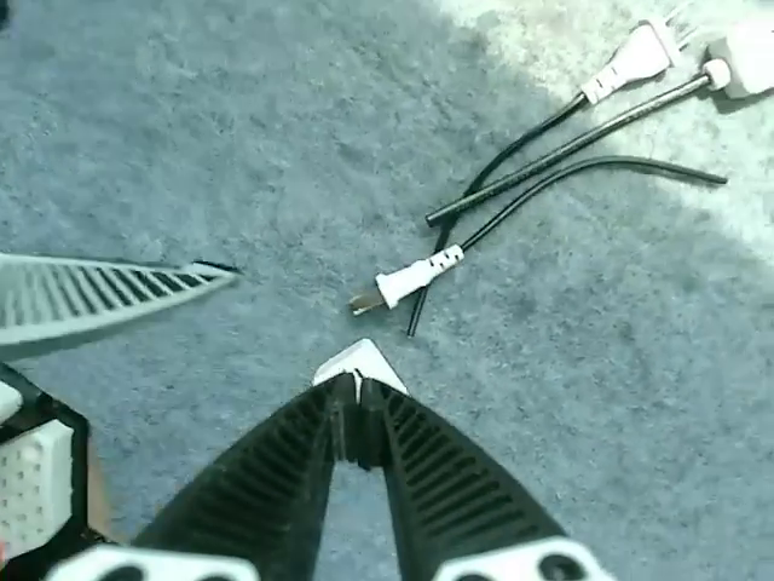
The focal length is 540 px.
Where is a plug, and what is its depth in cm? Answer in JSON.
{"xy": [393, 287], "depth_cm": 24.1}
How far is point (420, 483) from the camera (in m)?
0.094
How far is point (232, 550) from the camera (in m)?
0.078
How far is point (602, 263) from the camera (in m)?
0.244
